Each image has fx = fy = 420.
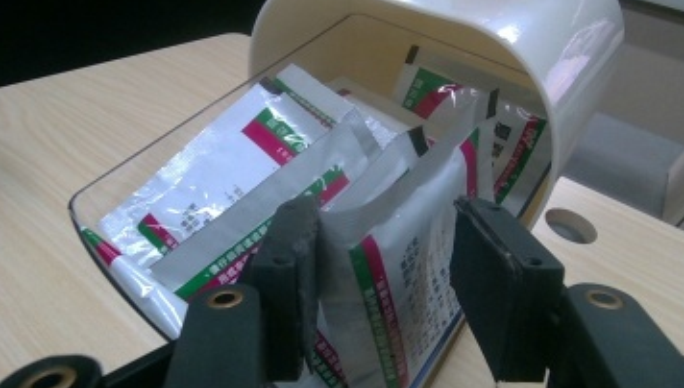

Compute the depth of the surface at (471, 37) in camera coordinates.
About 7.4 inches
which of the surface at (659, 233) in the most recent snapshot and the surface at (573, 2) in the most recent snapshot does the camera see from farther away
The surface at (659, 233) in the most recent snapshot
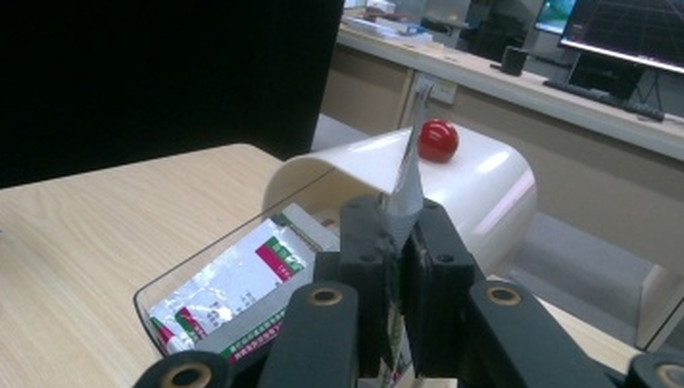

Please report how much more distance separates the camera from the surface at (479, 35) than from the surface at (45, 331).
About 127.2 inches
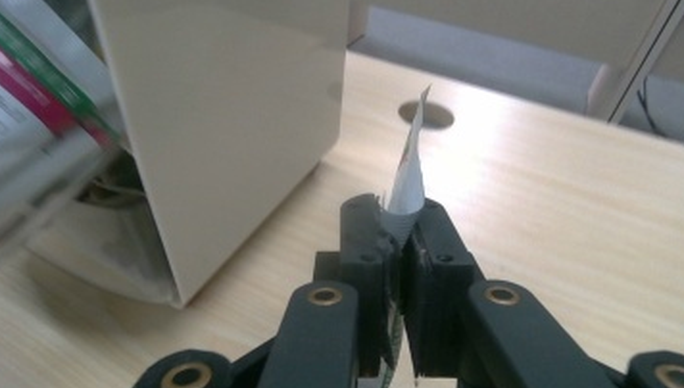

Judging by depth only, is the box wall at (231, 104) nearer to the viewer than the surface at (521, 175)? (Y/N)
Y
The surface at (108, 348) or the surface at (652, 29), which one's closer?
The surface at (108, 348)
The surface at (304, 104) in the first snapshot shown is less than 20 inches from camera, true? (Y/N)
Y
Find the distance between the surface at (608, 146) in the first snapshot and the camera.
About 72.7 inches
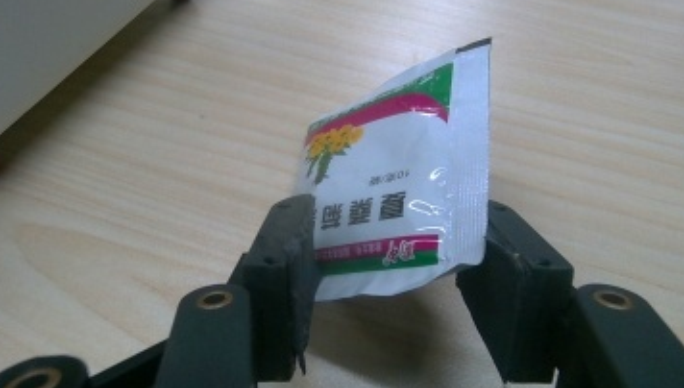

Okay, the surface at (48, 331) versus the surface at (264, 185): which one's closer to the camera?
The surface at (48, 331)
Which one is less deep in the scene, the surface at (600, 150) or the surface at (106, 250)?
The surface at (106, 250)
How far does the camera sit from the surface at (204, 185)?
About 5.7 inches
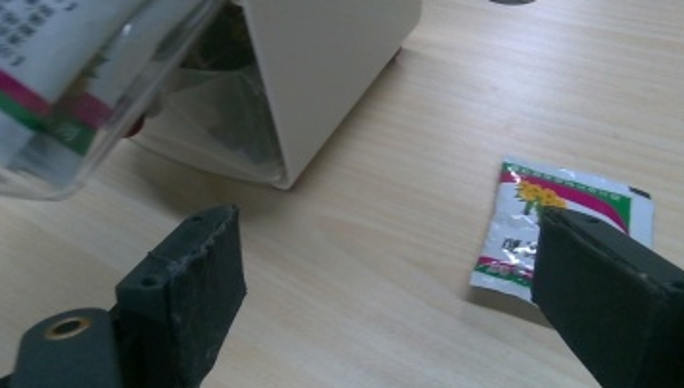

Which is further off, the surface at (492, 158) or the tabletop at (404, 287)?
The surface at (492, 158)
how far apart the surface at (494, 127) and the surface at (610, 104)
About 2.8 inches
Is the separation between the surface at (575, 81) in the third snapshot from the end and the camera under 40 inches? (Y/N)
N
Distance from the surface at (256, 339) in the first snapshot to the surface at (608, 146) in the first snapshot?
About 85.4 inches
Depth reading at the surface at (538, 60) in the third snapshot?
About 79.7 inches
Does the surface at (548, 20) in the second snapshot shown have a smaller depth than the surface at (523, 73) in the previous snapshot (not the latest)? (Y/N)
N
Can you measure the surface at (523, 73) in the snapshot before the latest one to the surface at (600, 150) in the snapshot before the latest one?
About 1.9 inches
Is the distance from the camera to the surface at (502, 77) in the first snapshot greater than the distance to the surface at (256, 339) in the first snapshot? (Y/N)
Y
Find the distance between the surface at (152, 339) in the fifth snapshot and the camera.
About 2.6 inches
